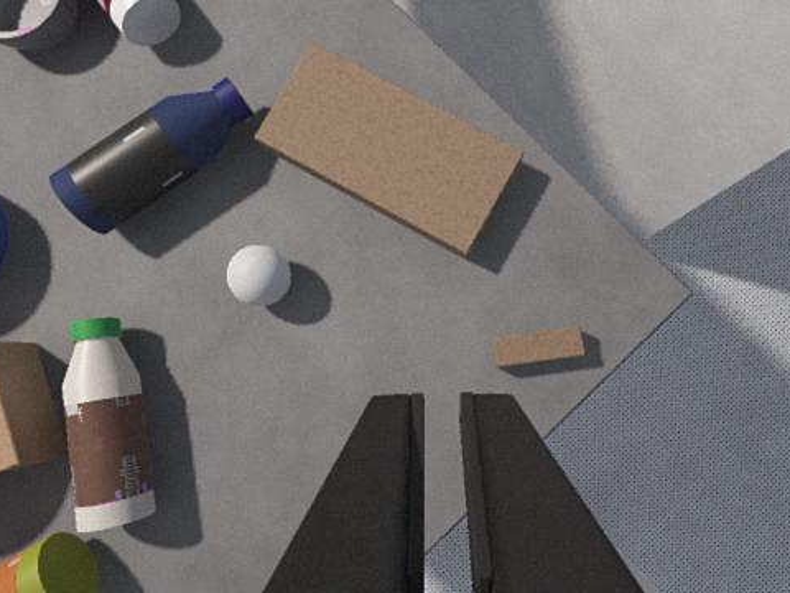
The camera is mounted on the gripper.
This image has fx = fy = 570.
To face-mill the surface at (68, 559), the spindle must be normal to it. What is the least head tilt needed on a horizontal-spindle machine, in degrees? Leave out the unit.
0
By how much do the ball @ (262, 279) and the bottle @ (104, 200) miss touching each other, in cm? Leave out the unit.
6.9
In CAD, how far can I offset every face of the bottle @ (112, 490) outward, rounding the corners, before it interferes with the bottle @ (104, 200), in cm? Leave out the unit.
6.1
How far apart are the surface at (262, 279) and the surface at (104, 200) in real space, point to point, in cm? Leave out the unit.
12.2
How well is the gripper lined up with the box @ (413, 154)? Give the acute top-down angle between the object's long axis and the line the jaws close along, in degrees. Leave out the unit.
30
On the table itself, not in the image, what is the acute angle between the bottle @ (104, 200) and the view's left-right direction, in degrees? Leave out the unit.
35
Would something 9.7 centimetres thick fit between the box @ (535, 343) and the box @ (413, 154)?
No.
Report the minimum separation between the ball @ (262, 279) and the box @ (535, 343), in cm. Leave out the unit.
14.7
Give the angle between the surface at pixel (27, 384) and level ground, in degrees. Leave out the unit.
90
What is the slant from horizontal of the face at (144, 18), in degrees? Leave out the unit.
90
